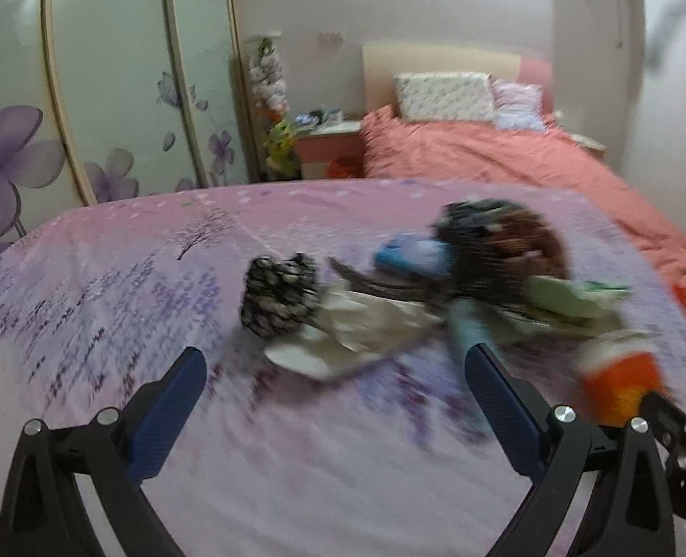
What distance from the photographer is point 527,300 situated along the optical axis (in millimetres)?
223

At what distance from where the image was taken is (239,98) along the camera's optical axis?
1.897 metres

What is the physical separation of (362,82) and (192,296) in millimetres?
2174

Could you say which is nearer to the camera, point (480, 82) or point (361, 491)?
point (361, 491)

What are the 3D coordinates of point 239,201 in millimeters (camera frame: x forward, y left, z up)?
(458, 160, 119)

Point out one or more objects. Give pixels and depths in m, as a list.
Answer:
- pale blue tube (466, 330): 0.216 m
- crumpled black-and-white wrapper (278, 296): 0.229 m
- brown mass (507, 248): 0.246 m

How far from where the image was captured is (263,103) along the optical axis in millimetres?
1882

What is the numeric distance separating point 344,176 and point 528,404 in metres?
1.830

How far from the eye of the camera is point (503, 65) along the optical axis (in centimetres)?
166.0

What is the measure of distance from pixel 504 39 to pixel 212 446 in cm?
266.9

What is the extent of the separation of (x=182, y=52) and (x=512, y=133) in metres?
1.972

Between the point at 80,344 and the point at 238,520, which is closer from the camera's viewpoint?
the point at 238,520

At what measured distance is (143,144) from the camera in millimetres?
1030

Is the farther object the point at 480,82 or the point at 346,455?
the point at 480,82

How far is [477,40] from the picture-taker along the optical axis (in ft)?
5.334

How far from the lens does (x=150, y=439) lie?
6.6cm

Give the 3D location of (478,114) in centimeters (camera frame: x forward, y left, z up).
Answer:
(173.5, -90.9, 107.8)

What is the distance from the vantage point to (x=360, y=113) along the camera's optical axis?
2.064m
